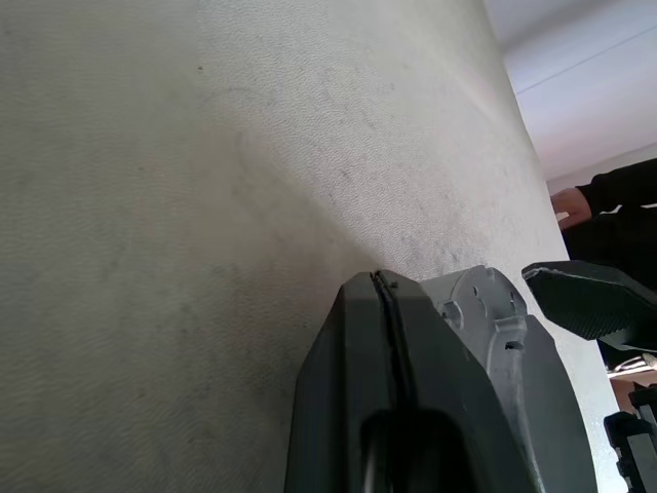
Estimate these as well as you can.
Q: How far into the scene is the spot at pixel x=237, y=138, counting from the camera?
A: About 10.3 cm.
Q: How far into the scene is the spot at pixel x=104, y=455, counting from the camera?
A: About 6.2 cm.
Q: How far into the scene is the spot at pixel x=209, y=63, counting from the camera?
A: About 10.4 cm.
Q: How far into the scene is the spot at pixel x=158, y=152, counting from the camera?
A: About 8.5 cm.
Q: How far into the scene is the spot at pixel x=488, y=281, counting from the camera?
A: About 12.3 cm.
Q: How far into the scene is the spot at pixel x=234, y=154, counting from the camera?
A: About 10.1 cm.
